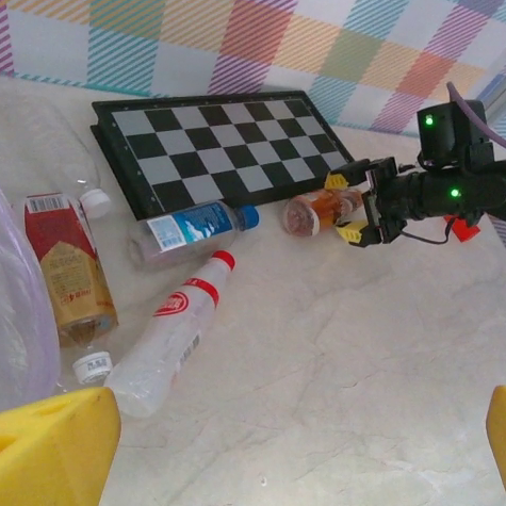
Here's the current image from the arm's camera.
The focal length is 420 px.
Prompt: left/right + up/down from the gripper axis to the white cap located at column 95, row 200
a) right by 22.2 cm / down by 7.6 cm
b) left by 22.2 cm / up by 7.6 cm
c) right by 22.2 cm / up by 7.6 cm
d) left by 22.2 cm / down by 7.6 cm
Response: d

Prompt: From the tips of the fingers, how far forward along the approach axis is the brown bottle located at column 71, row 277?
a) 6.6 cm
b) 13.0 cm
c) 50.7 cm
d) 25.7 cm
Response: d

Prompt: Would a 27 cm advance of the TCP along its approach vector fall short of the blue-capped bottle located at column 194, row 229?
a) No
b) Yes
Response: b

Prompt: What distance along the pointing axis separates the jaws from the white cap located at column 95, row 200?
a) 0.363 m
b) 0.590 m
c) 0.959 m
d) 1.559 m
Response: a

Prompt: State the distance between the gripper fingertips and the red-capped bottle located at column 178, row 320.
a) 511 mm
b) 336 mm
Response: b

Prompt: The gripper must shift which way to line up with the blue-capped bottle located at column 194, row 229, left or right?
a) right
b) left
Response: b

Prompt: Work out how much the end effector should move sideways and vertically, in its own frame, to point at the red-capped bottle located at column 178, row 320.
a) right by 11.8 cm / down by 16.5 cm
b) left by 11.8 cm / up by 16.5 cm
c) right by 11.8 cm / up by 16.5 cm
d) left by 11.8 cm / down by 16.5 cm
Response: d

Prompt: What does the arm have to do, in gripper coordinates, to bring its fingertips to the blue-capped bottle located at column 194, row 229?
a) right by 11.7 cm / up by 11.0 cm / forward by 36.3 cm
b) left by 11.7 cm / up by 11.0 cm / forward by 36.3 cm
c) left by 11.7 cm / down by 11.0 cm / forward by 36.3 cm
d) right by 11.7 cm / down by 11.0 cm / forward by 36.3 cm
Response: c

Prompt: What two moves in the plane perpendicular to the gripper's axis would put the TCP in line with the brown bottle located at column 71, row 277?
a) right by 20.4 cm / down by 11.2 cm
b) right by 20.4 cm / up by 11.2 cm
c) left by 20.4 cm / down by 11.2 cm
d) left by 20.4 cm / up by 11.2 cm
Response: c

